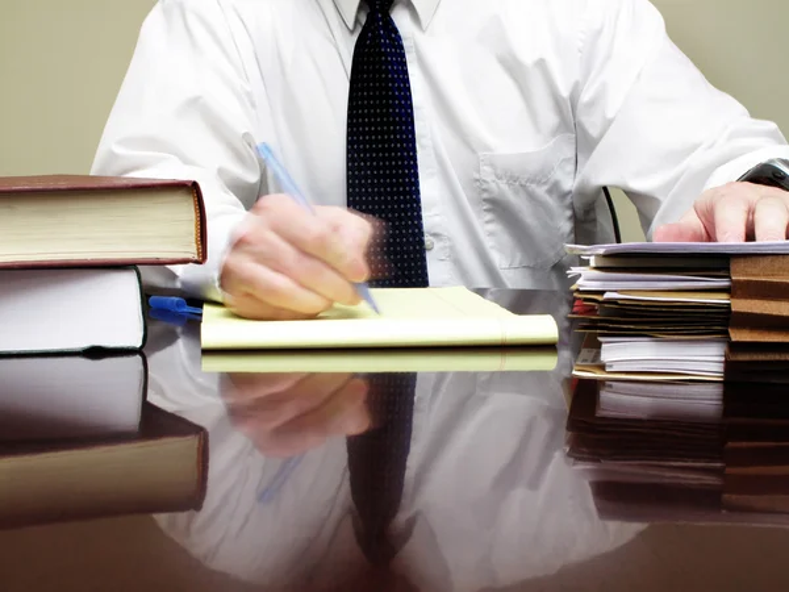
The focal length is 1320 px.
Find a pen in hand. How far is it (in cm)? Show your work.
Location: (304, 204)
Edges: (259, 144), (379, 313)
Size in the image = sqrt((379 - 259)**2 + (313 - 144)**2) = 207 px
True size ~ 13.4 cm
Depth = focal length * true size / size in the image = 1320 * 13.4 / 207 = 85.4 cm
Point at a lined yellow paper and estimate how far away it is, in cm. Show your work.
Location: (388, 326)
Edges: (201, 329), (554, 321)
Size in the image = sqrt((554 - 201)**2 + (329 - 321)**2) = 353 px
True size ~ 21.3 cm
Depth = focal length * true size / size in the image = 1320 * 21.3 / 353 = 79.6 cm
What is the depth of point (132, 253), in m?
0.785
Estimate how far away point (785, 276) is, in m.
0.717
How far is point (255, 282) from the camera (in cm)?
83.9
